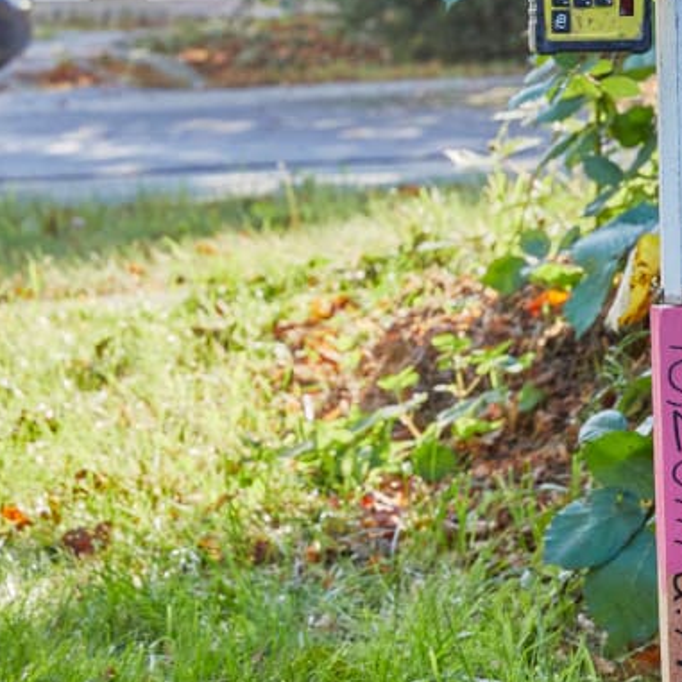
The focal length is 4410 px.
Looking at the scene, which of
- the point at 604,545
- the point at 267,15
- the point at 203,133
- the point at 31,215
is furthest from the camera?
the point at 267,15

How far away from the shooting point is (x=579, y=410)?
754 cm

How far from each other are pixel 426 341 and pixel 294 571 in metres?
1.75

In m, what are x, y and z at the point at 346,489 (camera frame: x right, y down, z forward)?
(0.01, 0.25, 7.52)

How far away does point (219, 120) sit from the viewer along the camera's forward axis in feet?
84.1

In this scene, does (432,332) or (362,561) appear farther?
(432,332)

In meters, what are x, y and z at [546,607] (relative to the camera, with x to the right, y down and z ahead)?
(0.30, 0.39, 6.41)

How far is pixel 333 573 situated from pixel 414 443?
105 centimetres

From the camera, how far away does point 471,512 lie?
283 inches

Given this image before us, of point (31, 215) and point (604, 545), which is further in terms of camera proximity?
point (31, 215)

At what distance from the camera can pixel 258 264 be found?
11.2 meters

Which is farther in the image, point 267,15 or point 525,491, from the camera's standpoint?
point 267,15

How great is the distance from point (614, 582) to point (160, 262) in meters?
6.58

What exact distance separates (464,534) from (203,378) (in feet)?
6.98

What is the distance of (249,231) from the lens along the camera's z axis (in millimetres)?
12822

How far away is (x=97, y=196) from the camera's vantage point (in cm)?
1525

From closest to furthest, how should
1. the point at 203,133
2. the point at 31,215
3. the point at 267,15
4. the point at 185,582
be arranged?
1. the point at 185,582
2. the point at 31,215
3. the point at 203,133
4. the point at 267,15

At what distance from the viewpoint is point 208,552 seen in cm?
698

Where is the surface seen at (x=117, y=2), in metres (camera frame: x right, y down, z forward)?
(-2.13, -3.22, 41.89)

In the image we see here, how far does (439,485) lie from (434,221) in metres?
3.12

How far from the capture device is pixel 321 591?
671 cm

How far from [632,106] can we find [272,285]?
3209 mm

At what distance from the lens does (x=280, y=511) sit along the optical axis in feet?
24.3
